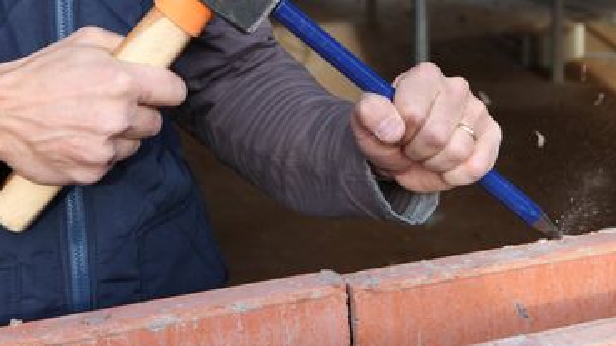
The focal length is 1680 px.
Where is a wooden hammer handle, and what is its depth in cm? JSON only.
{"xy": [135, 50], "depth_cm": 133.7}
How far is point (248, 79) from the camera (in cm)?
158.5
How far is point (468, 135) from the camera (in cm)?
134.6
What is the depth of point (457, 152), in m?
1.336
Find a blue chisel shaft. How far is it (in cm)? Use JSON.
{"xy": [388, 92], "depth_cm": 136.0}
